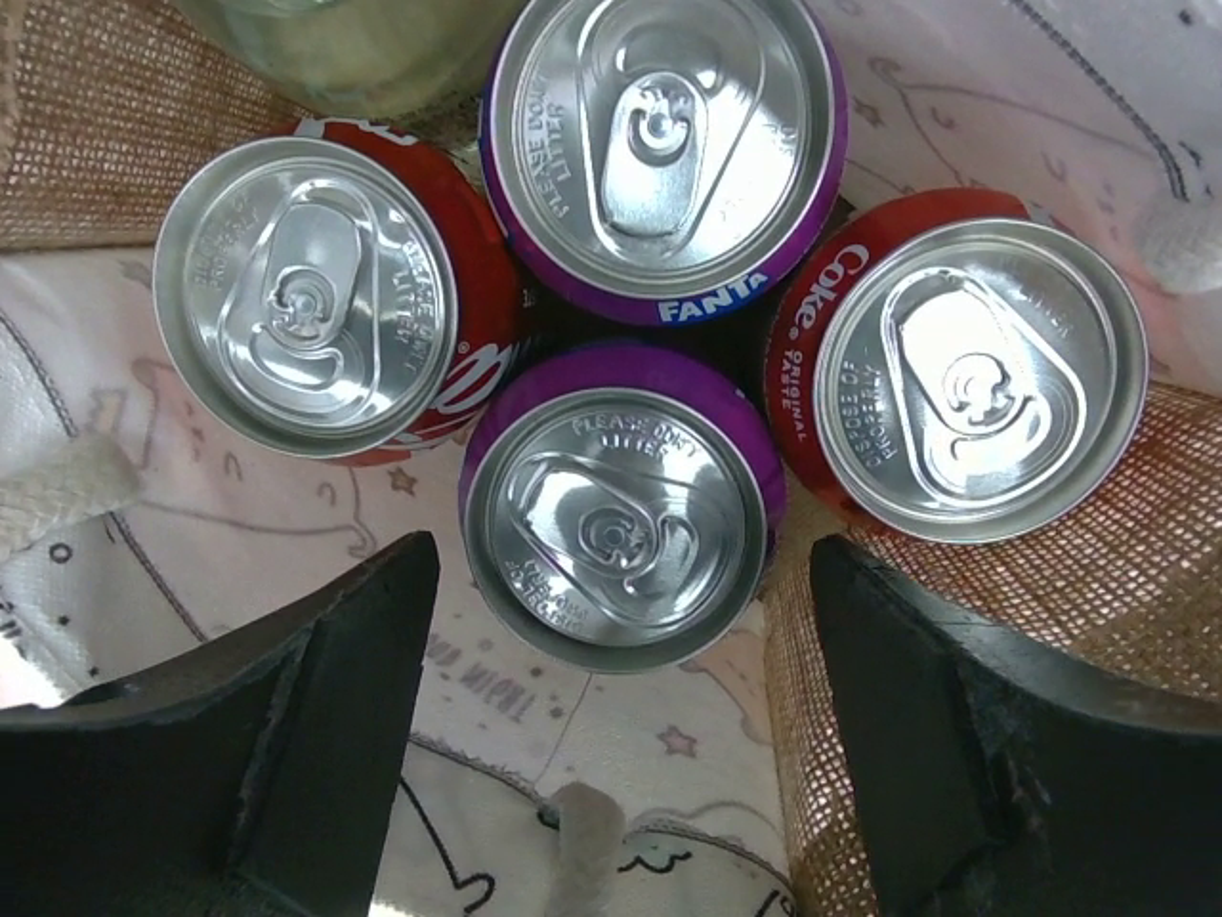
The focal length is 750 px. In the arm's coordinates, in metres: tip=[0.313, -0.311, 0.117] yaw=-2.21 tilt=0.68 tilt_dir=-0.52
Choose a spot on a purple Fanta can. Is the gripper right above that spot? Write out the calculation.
Purple Fanta can: at (615, 522)
Where the gripper would land: (625, 555)
Gap right in the picture: about 0.000 m
Gap up in the picture: about 0.011 m
Picture right, in the arm's axes = (cos(yaw), sin(yaw)) = (cos(-2.21), sin(-2.21)) = (-0.597, -0.803)
Picture up, in the arm's axes = (-sin(yaw), cos(yaw)) = (0.803, -0.597)
Move = gap right * picture right + gap up * picture up = 0.000 * (-0.597, -0.803) + 0.011 * (0.803, -0.597) = (0.009, -0.007) m
Target = tip + move = (0.313, -0.311) + (0.009, -0.007) = (0.322, -0.318) m
Length of the move = sqrt(0.009^2 + (-0.007)^2) = 0.011 m
Lined up (within 0.02 m)? 0.011 < 0.02, so yes
